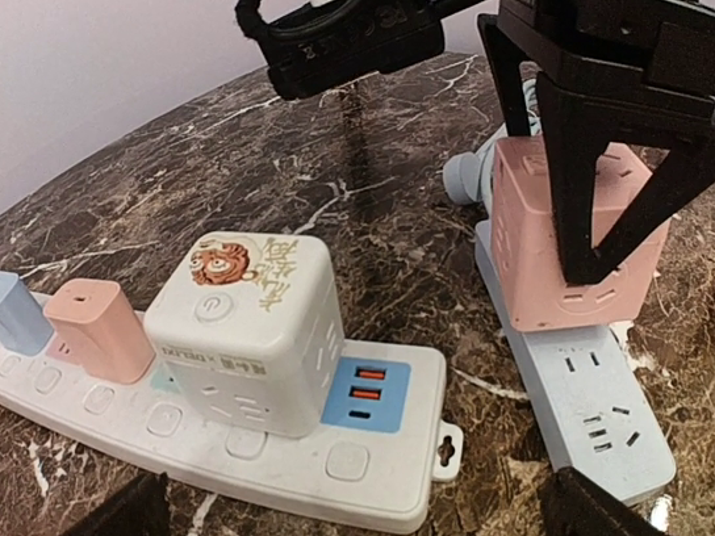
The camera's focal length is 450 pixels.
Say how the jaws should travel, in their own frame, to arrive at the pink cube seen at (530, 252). right: 0.058 m; up: 0.031 m; forward: 0.074 m
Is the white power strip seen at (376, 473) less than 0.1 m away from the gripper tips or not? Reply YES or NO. YES
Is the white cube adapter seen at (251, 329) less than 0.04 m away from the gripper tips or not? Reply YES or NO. NO
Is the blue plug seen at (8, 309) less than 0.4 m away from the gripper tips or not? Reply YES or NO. YES
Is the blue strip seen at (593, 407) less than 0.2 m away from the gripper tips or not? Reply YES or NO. YES
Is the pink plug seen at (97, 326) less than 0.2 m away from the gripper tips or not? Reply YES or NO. YES
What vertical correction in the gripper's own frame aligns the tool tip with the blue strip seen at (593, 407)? down: 0.032 m
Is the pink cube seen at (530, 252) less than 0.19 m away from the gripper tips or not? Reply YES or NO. YES
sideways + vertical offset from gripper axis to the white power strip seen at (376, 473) right: 0.006 m; down: 0.044 m
